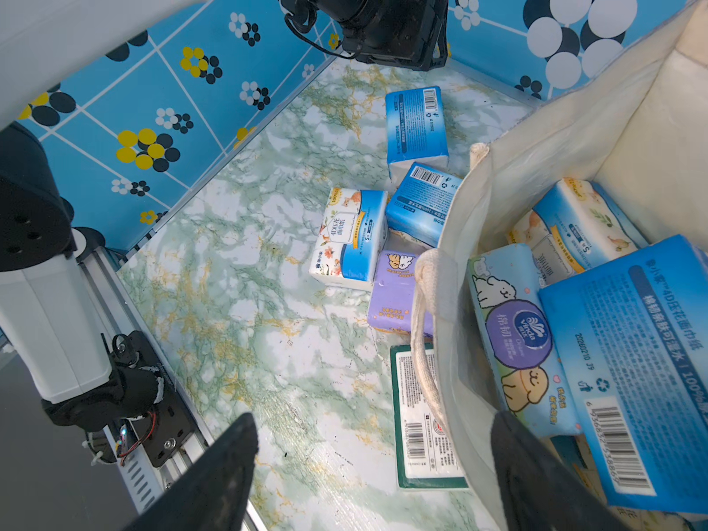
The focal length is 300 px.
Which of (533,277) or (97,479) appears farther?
(97,479)

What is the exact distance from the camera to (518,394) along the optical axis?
8.99 inches

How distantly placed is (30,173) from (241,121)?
476 mm

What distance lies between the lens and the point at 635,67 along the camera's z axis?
18.3 cm

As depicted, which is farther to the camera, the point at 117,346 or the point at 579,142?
the point at 117,346

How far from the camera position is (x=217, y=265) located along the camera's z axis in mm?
523

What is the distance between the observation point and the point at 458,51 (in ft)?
1.818

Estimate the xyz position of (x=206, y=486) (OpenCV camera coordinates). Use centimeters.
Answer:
(-3.5, 4.9, 7.3)

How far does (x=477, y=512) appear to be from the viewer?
1.107 ft

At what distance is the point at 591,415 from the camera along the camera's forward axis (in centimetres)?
19.4

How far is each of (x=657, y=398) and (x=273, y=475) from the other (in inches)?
16.03

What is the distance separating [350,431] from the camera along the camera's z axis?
0.394 metres

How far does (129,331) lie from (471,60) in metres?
0.761

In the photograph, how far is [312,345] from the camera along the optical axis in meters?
0.442

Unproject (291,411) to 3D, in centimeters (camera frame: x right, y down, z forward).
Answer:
(-8.4, 18.8, 41.8)

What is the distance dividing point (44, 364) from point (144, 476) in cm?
21.4

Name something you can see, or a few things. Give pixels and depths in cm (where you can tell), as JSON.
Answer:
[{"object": "green-white pack", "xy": [423, 413]}, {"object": "blue pack", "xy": [660, 367], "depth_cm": 16.8}, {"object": "puppy-print pack", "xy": [517, 340], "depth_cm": 23.8}]

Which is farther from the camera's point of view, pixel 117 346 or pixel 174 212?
pixel 174 212
